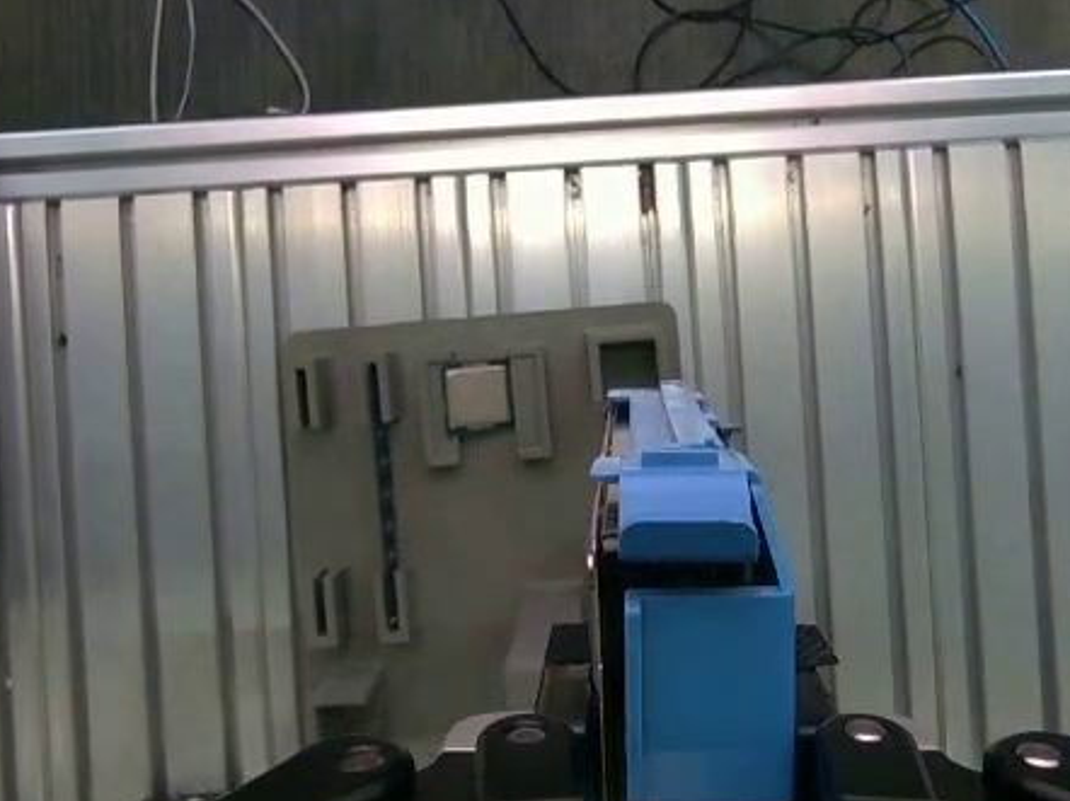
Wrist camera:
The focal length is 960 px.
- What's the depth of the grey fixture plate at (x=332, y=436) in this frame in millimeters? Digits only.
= 503
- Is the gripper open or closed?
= The gripper is closed around a blue object.
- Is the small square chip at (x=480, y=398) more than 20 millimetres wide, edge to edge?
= yes
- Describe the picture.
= A black gripper holds a blue plastic part above a grey fixture plate on a grooved metal table, with loose cables lying beyond the table's edge.
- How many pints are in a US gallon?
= There are 8 pints in a US gallon.
